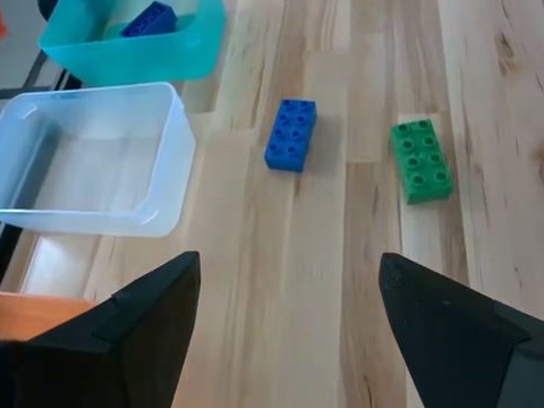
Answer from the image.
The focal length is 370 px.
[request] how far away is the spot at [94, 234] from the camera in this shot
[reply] About 337 mm.
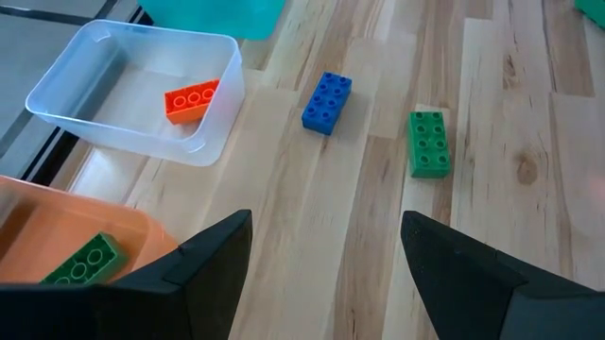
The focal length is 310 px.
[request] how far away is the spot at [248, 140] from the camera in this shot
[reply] About 323 mm.
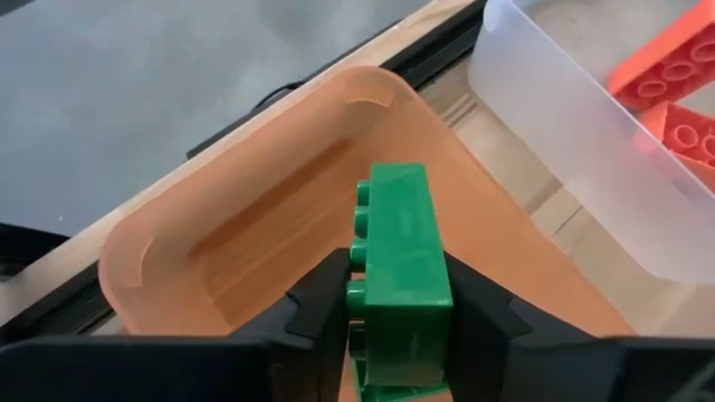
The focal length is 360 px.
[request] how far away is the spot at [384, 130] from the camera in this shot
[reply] About 167 mm.
